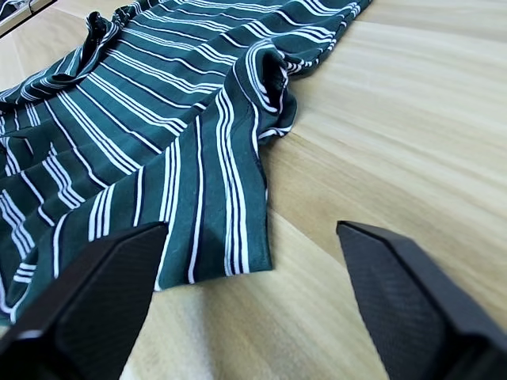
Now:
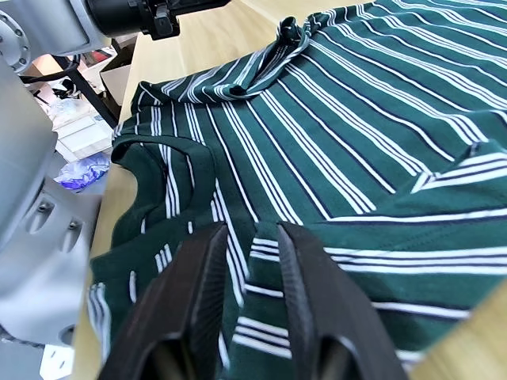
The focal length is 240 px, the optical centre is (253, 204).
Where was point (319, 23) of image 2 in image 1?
[128, 14]
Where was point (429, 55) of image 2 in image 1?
[199, 15]
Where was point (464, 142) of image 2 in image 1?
[202, 57]
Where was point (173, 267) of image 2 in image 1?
on the gripper
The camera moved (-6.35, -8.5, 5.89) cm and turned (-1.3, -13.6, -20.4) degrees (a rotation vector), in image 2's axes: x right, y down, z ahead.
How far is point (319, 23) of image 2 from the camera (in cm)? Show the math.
Same point in image 1: (128, 14)
Lens distortion: small
Corrected for the turn = (128, 14) rotated by (1.3, 13.6, 20.4) degrees = (260, -5)
Disparity in x = 260 - 319 = -59 px
Pixels from centre = 260 - 253 = 7 px
Depth = (focal length × move right - pixels from centre × move ahead) / disparity = (240 × (-6.35) - 7 × 5.89) / (-59) = (-1524 - 41.23) / (-59) = -1565.23 / (-59) = 26.5 cm
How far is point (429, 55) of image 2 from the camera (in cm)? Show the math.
Same point in image 1: (199, 15)
Lens distortion: small
Corrected for the turn = (199, 15) rotated by (1.3, 13.6, 20.4) degrees = (327, 7)
Disparity in x = 327 - 429 = -102 px
Pixels from centre = 327 - 253 = 74 px
Depth = (focal length × move right - pixels from centre × move ahead) / disparity = (240 × (-6.35) - 74 × 5.89) / (-102) = (-1524 - 435.86) / (-102) = -1959.86 / (-102) = 19.2 cm
